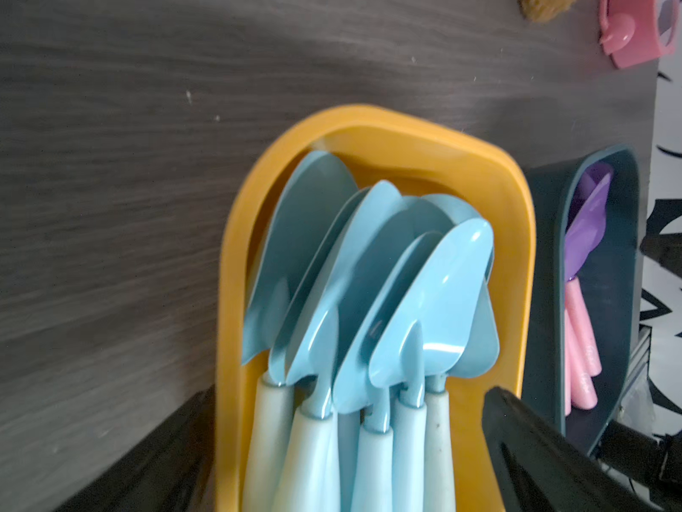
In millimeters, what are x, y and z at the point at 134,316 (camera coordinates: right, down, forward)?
(-84, 23, 118)

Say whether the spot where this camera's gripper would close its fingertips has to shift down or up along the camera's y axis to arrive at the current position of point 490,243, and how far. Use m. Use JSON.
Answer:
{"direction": "up", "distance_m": 0.052}

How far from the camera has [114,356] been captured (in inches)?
4.58

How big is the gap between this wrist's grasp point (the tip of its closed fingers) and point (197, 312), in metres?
0.078

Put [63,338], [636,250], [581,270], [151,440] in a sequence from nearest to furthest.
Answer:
[151,440] < [63,338] < [636,250] < [581,270]

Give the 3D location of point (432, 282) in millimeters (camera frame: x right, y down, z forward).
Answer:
(35, 9, 109)

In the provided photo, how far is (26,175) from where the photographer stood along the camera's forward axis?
0.319ft

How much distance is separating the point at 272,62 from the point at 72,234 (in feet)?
0.347

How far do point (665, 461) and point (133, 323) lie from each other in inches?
23.96

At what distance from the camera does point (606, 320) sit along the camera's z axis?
0.290 metres

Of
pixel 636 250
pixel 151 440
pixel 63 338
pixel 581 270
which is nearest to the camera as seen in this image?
pixel 151 440

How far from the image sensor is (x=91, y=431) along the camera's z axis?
0.116m

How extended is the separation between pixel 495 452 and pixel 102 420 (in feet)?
0.474

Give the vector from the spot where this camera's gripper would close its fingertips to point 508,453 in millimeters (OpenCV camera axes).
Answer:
(44, 4, -17)

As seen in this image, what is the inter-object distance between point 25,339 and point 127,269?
0.118 feet

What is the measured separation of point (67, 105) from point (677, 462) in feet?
2.150

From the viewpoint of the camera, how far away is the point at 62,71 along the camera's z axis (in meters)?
0.098

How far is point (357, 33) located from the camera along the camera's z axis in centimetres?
15.4

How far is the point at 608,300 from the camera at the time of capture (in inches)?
11.17

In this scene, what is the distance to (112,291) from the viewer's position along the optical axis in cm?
11.4

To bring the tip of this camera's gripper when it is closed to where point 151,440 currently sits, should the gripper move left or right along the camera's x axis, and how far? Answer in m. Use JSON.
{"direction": "left", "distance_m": 0.052}

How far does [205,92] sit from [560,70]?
34.2cm

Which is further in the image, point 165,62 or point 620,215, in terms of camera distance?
point 620,215

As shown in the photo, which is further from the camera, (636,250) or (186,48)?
(636,250)

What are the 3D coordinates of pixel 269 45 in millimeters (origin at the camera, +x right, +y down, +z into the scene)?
(-33, -93, 132)

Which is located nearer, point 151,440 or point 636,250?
point 151,440

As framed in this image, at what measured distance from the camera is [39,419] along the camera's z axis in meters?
0.107
